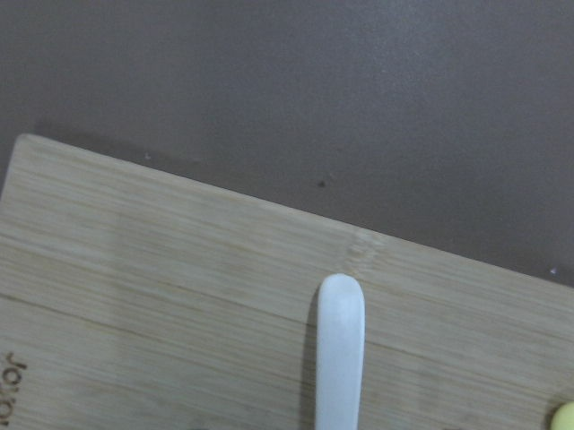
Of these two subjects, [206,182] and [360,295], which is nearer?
[360,295]

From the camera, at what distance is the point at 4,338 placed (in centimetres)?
16.2

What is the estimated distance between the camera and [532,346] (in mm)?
162

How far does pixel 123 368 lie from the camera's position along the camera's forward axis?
6.41 inches

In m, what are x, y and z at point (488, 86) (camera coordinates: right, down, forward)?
(0.086, -0.055, 0.177)

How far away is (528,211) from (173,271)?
5.95 inches

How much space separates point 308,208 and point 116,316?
0.292 ft

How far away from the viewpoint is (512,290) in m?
0.16

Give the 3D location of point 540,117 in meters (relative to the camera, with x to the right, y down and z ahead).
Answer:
(0.109, -0.041, 0.177)

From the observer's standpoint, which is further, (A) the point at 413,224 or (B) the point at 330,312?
(A) the point at 413,224

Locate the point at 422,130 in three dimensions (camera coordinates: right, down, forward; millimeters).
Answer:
(58, -36, 178)

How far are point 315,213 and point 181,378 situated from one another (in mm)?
85

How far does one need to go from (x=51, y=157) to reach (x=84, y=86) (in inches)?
1.44

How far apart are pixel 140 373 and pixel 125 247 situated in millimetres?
50

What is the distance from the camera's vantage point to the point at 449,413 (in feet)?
0.53

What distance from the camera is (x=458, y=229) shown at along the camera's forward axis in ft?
0.58

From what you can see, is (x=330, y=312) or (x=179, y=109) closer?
(x=330, y=312)

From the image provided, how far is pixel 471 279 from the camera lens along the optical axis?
16.3 cm

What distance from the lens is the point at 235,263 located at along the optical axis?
0.532 feet

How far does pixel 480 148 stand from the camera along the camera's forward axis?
0.18 metres

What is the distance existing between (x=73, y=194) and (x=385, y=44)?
5.60 inches
